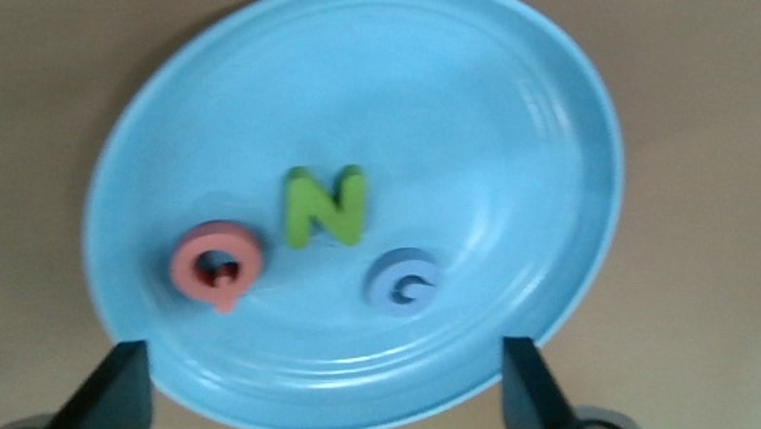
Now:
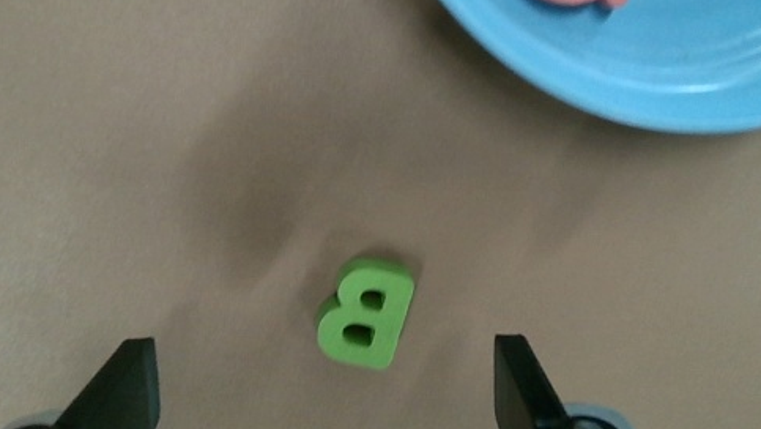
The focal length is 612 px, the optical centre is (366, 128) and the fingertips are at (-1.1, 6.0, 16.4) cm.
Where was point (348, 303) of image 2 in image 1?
out of view
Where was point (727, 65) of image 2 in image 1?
[266, 371]
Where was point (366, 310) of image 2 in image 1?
out of view
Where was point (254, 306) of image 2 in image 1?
out of view
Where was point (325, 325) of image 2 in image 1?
out of view
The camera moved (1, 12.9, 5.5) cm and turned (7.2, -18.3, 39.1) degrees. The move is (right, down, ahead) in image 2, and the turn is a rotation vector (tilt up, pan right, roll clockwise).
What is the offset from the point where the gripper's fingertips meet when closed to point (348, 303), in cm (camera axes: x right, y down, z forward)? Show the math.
In image 1: out of view, so can't triangulate
Depth by eye ≈ 18.0 cm
Right of the camera = (x − centre x) × depth / focal length = (348 − 366) × 18.0 / 612 = -0.5 cm
Down from the camera = (y − centre y) × depth / focal length = (303 − 128) × 18.0 / 612 = 5.1 cm
Offset = (right, down, depth) − fingertips = (-0.5, 5.1, 18.0) − (-1.1, 6.0, 16.4) = (0.6, -0.9, 1.6) cm
Would the fingertips close on that exact spot? no
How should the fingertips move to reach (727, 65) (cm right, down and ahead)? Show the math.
In image 1: (266, 371)
Lens distortion: small
With the camera's turn undone = (266, 371) rotated by (-7.2, 18.3, -39.1) degrees = (672, 414)
Disparity in y = 414 − 65 = 349 px
Pixels from centre = 414 − 128 = 286 px
Depth = (focal length × move down − pixels from centre × move ahead) / disparity = (612 × 12.9 − 286 × 5.5) / 349 = (7894.8 − 1573) / 349 = 6321.8 / 349 = 18.1 cm
Right of the camera = (x − centre x) × depth / focal length = (727 − 366) × 18.1 / 612 = 10.7 cm
Down from the camera = (y − centre y) × depth / focal length = (65 − 128) × 18.1 / 612 = -1.9 cm
Offset = (right, down, depth) − fingertips = (10.7, -1.9, 18.1) − (-1.1, 6.0, 16.4) = (11.8, -7.9, 1.7) cm
Would the fingertips close on that exact spot? no
